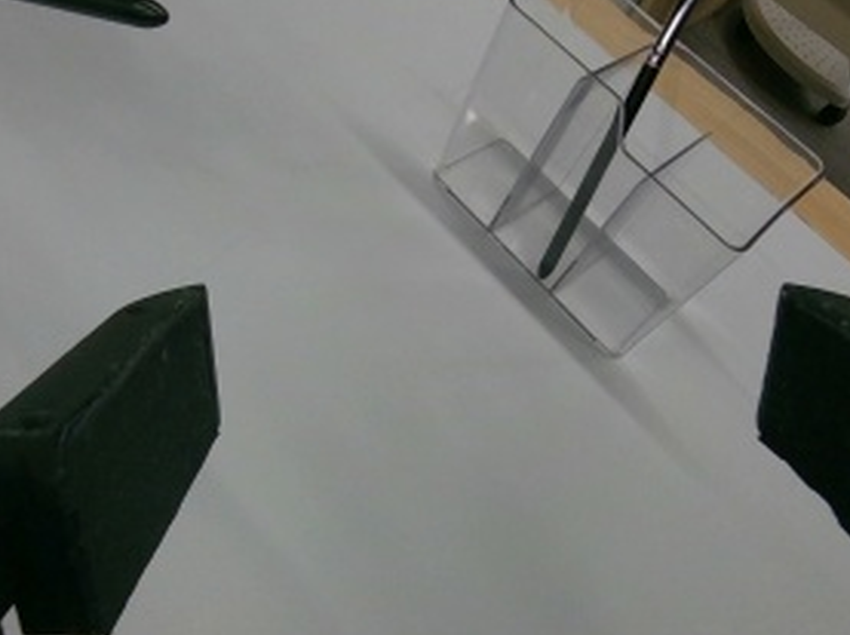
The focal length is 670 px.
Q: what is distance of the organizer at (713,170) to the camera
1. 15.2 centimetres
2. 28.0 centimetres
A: 2
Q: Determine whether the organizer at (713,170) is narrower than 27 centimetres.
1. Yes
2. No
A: 1
